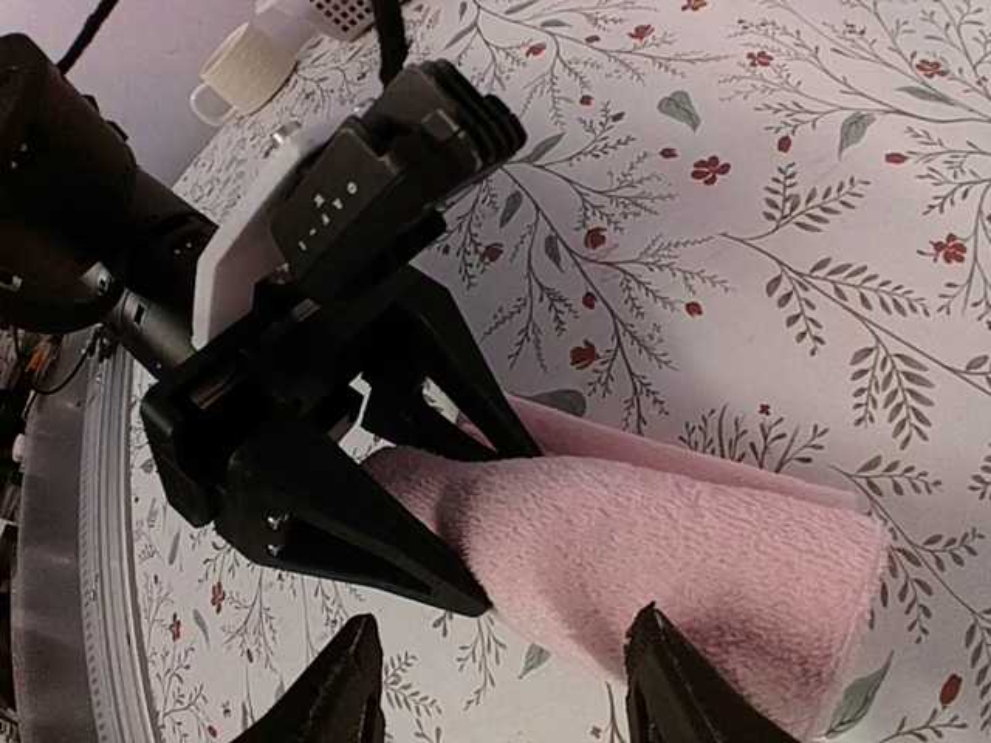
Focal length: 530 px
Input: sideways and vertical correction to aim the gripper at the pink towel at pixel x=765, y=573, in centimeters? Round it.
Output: You'd go 5 cm right and 1 cm up.
